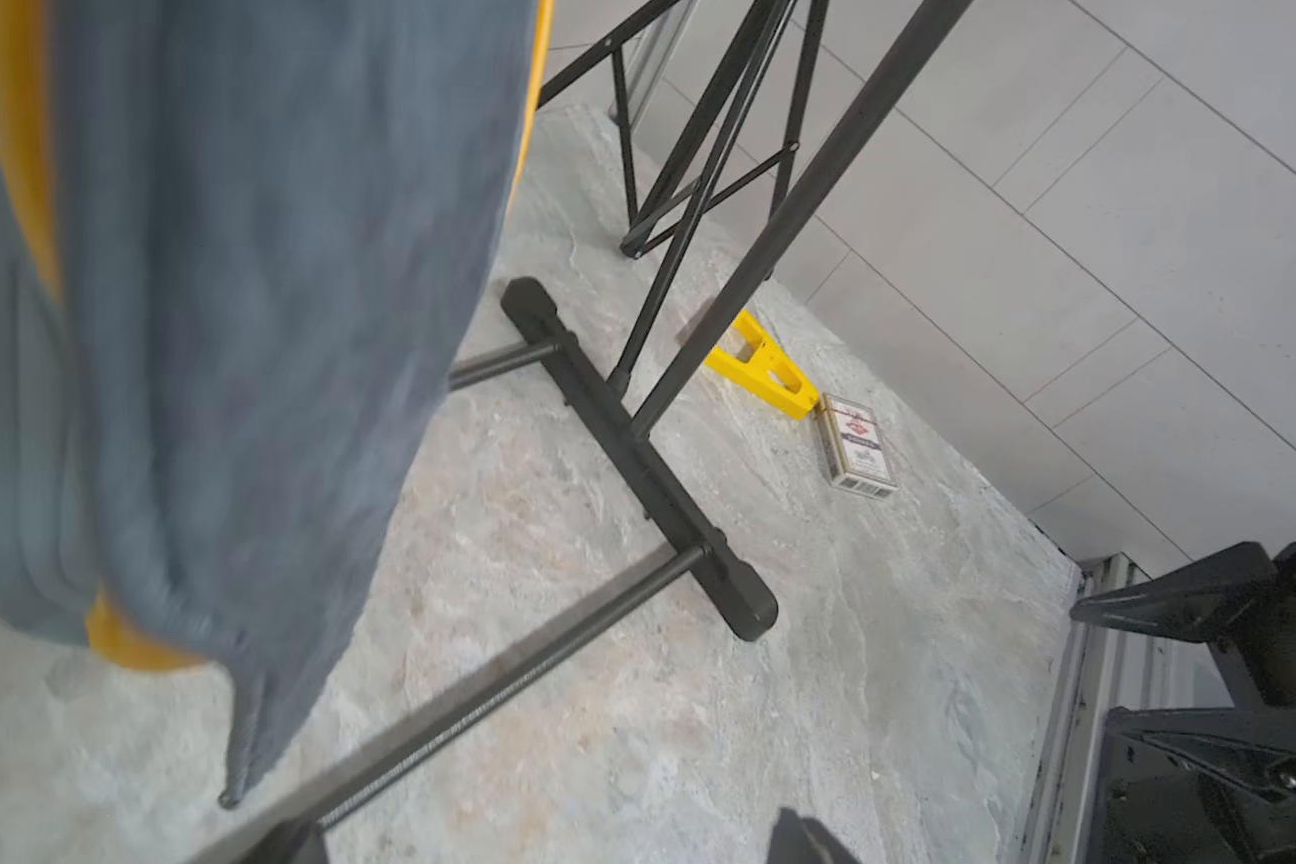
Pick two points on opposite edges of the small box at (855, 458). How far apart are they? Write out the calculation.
Real size ~ 9.3 cm
Endpoints: (835, 397), (867, 495)
Size in the image = sqrt((867 - 835)**2 + (495 - 397)**2) = 103 px
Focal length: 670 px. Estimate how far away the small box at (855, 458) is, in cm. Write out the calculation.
Depth = focal length * real size / size in the image = 670 * 9.3 / 103 = 60.5 cm
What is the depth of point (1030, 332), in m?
0.678
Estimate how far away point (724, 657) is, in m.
0.455
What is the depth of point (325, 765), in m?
0.327
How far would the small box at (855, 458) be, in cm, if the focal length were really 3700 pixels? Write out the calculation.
Depth = focal length * real size / size in the image = 3700 * 9.3 / 103 = 334.1 cm
